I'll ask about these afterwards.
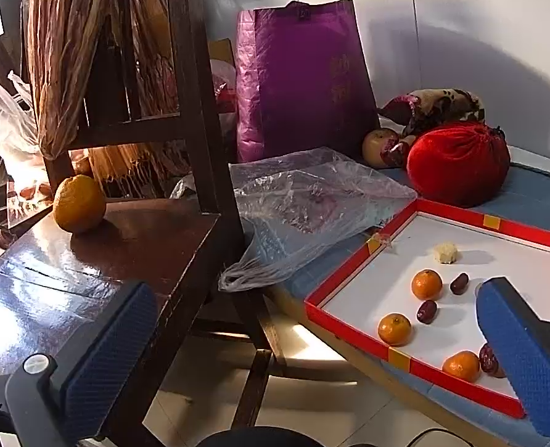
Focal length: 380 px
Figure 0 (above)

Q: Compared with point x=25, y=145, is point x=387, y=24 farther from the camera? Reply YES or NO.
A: YES.
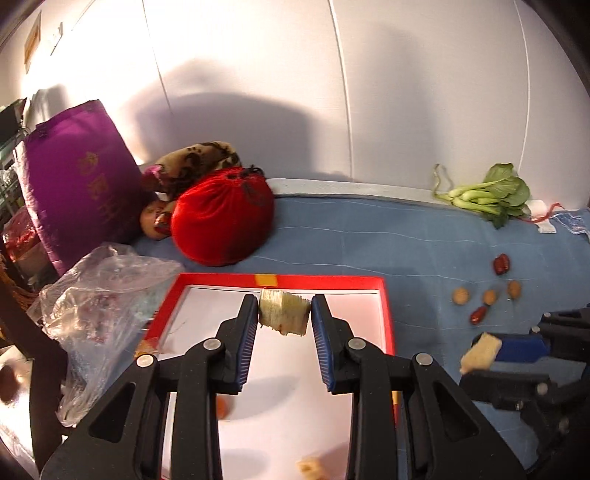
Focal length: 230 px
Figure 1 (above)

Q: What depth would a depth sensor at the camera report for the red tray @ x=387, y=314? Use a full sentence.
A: The z-distance from the camera to the red tray @ x=387, y=314 is 19.3 centimeters.
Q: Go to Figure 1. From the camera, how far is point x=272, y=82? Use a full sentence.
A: The distance from the camera to point x=272, y=82 comes out to 33.5 centimeters.
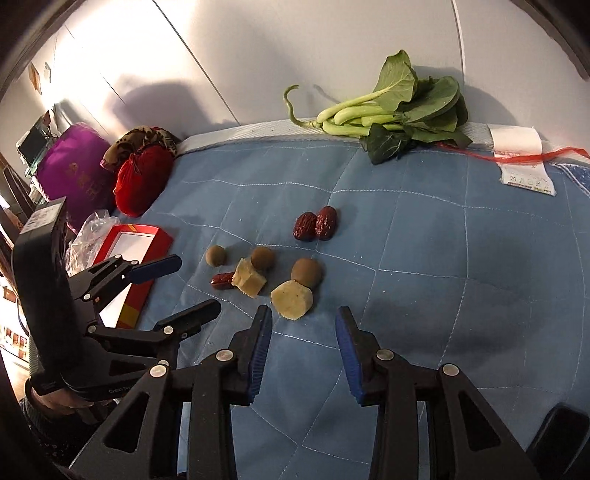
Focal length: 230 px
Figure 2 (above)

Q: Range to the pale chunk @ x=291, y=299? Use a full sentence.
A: The pale chunk @ x=291, y=299 is at a depth of 16.1 centimeters.
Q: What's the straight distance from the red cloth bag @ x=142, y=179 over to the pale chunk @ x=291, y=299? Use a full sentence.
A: Going straight from the red cloth bag @ x=142, y=179 to the pale chunk @ x=291, y=299 covers 39.7 centimeters.
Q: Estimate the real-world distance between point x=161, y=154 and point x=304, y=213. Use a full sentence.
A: Point x=161, y=154 and point x=304, y=213 are 38.2 centimeters apart.
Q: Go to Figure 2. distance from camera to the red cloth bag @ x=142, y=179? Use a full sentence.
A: The distance from the camera to the red cloth bag @ x=142, y=179 comes out to 34.8 centimeters.
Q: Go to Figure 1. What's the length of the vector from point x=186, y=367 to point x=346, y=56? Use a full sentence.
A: Between point x=186, y=367 and point x=346, y=56, the distance is 42.0 centimeters.
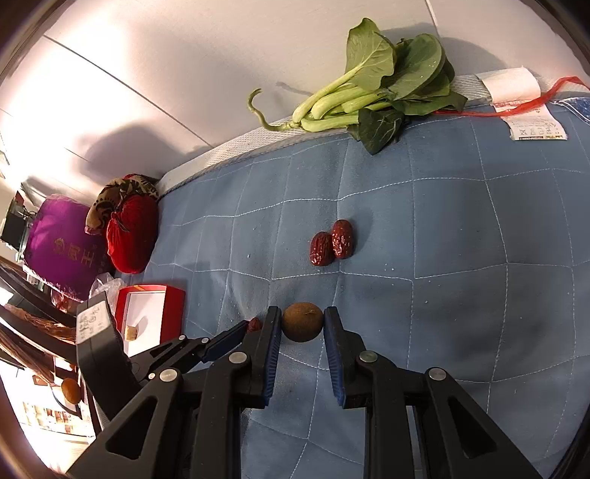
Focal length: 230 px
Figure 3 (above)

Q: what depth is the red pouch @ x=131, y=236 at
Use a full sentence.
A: The red pouch @ x=131, y=236 lies at roughly 35.2 centimeters from the camera.
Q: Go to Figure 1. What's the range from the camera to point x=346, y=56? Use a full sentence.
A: In camera coordinates, point x=346, y=56 has a depth of 26.7 centimeters.
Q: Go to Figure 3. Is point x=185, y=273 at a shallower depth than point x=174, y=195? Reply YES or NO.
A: YES.
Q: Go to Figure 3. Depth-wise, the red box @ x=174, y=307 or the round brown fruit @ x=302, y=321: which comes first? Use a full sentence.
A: Between the red box @ x=174, y=307 and the round brown fruit @ x=302, y=321, the lens is nearest to the round brown fruit.
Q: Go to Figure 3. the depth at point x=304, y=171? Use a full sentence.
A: The picture puts point x=304, y=171 at a depth of 22.9 centimeters.
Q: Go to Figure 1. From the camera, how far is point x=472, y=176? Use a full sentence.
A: The distance from the camera to point x=472, y=176 is 31.6 centimeters.
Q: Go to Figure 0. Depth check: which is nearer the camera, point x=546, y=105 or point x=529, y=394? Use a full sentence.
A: Between point x=546, y=105 and point x=529, y=394, the lens is nearest to point x=529, y=394.
